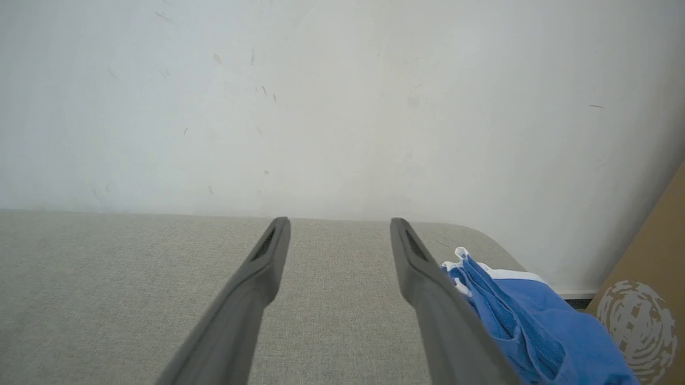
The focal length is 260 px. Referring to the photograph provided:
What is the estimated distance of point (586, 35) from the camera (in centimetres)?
47.1

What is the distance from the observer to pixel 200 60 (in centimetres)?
47.7

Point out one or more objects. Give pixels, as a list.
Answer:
- brown box [647, 299]

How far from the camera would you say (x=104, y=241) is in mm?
365

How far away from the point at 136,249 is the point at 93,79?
375mm

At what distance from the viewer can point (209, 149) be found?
1.804 feet

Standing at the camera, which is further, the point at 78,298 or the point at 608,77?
the point at 608,77

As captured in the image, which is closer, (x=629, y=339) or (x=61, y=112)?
(x=61, y=112)

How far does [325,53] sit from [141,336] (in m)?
0.480

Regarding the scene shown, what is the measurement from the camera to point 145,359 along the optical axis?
0.218 meters

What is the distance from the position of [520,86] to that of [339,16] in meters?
0.374

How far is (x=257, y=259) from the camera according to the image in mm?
88

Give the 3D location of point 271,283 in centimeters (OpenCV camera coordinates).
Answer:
(-2.3, 3.0, 8.6)

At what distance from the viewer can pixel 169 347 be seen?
230 millimetres

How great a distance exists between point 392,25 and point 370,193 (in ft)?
1.083

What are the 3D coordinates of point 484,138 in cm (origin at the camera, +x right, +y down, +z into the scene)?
(30.2, -11.0, 55.3)

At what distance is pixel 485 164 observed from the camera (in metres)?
0.578

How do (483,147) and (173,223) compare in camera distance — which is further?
(483,147)
